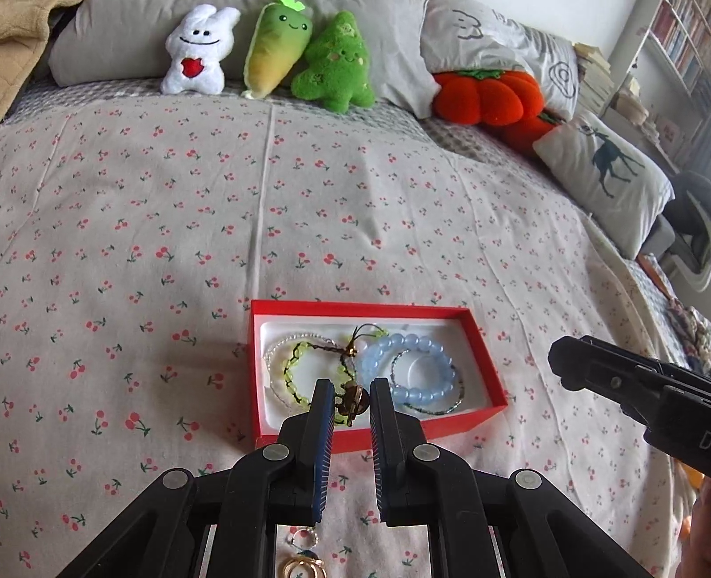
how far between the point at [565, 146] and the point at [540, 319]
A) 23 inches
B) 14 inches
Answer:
A
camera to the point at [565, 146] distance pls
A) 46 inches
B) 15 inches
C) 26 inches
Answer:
C
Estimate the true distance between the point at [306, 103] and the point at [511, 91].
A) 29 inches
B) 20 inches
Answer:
B
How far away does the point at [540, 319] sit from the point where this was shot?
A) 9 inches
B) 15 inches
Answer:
B
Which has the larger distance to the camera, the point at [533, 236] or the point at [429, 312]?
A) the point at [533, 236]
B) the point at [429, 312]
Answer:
A
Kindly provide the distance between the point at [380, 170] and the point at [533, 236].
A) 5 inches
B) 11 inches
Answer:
B
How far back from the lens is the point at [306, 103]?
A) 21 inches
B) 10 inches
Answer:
A
